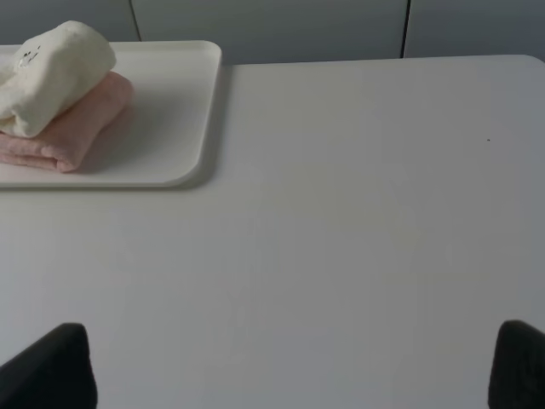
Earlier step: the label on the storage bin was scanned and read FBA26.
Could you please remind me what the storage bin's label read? It read FBA26.
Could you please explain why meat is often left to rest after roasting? Resting lets the juices settle back through the meat, so it stays moist when it is cut.
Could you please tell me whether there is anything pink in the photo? Yes, there is a pink cloth.
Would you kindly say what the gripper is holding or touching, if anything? Nothing at all.
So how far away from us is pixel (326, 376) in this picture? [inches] 15.0
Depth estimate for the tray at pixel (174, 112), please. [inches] 22.8
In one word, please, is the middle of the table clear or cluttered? Clear
